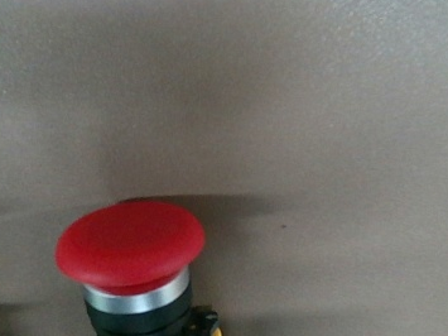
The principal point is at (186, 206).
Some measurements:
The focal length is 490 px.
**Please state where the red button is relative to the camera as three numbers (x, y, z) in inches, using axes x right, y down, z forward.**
(-0.6, 0.4, 4.9)

